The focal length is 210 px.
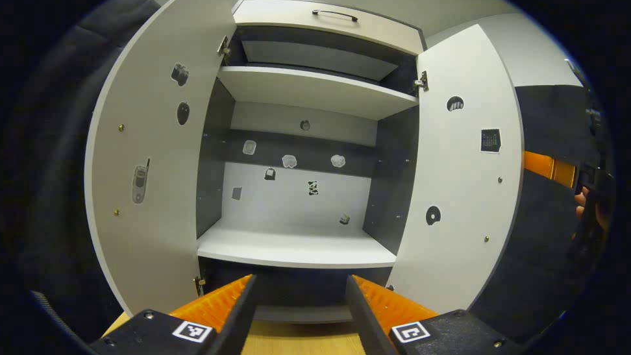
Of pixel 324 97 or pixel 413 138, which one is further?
pixel 324 97

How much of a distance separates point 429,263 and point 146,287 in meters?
0.45

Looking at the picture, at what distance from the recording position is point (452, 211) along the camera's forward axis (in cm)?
29.2

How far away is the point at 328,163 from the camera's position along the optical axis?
2.142 ft

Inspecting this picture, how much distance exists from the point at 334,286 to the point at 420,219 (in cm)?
36.8

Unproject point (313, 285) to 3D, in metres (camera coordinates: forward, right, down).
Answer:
(0.544, -0.003, 0.367)

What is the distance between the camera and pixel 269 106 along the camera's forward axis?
0.62m

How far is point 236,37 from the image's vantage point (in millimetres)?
382

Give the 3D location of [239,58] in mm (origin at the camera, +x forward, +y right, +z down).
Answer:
(484, -212, -401)

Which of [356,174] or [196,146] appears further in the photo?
[356,174]

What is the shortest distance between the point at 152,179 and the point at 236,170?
16.46 inches

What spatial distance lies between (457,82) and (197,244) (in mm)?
654

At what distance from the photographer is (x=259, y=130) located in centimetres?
61.8

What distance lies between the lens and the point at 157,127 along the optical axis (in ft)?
0.64

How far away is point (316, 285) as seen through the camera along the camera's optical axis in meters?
0.55

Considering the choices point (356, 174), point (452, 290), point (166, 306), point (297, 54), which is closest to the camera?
point (166, 306)

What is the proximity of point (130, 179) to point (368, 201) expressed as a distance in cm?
63.2

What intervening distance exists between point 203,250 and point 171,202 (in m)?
0.16

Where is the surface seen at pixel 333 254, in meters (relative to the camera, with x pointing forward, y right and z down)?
(0.434, 0.042, 0.195)

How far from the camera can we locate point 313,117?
0.64m

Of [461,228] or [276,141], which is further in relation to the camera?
[276,141]

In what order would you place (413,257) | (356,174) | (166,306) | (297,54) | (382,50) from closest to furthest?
(166,306) < (413,257) < (382,50) < (297,54) < (356,174)

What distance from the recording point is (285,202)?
0.64 metres
